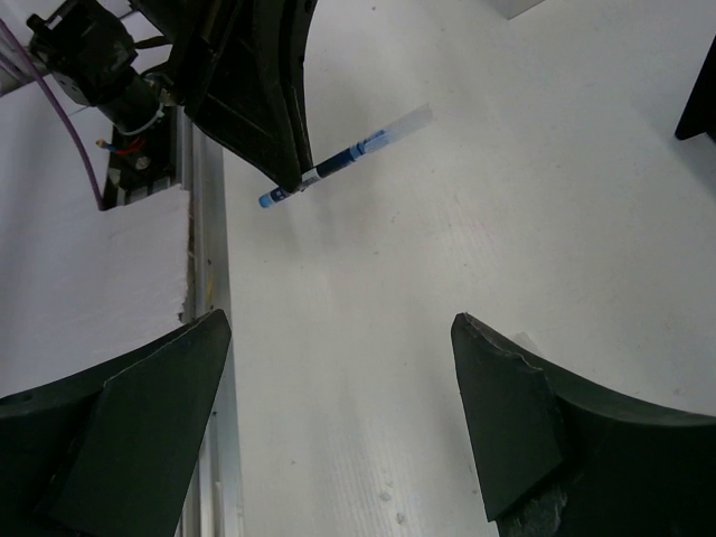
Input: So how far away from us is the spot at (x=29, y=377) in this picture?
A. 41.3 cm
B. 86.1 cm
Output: A.
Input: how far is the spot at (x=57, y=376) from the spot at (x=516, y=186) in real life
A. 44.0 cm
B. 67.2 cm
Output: A.
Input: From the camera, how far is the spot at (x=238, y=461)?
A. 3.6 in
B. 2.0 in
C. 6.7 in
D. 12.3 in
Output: D.
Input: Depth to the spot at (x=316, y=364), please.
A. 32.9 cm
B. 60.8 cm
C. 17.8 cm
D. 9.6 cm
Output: A.
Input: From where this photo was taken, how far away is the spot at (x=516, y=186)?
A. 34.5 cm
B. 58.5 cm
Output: A.
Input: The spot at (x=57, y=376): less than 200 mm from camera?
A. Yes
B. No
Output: B.
